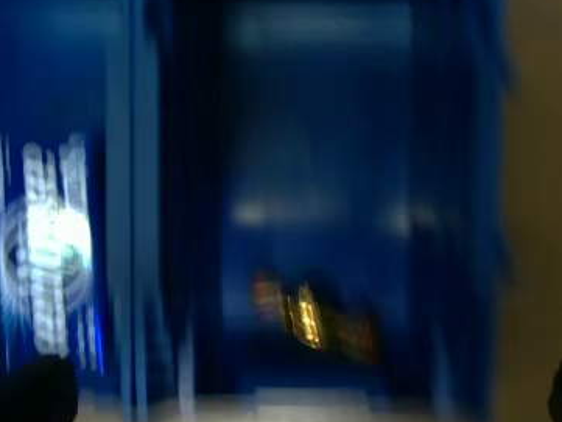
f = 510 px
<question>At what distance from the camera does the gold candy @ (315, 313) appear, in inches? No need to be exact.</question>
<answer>9 in</answer>
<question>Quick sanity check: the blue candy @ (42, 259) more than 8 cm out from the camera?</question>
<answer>yes</answer>
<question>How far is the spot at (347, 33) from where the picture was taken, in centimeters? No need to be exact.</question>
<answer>21 cm</answer>
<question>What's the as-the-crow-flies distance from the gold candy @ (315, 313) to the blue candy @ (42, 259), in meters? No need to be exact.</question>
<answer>0.11 m</answer>
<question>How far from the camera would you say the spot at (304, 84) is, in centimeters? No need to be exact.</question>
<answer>21 cm</answer>
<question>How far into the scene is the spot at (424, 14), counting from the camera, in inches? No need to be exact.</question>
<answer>8 in</answer>
